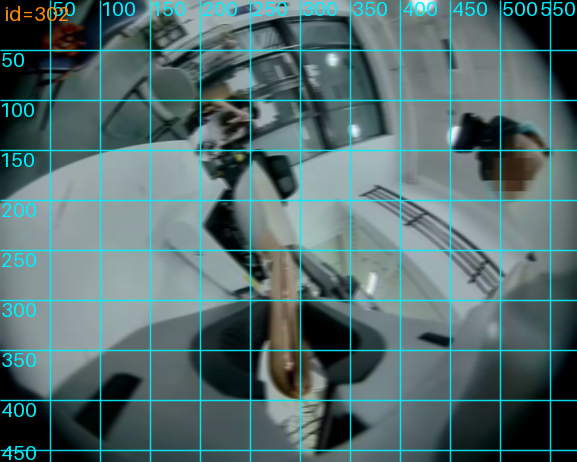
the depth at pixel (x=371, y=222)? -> 2.32 m
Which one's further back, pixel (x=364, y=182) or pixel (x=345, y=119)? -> Pixel (x=364, y=182)
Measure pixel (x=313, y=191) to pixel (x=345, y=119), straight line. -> 1.94 m
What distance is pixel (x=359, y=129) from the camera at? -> 2.68 m
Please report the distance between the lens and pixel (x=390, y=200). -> 2.70 m
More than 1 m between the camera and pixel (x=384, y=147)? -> Yes
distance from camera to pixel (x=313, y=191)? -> 3.08 m
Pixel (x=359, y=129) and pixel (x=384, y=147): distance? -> 0.80 m
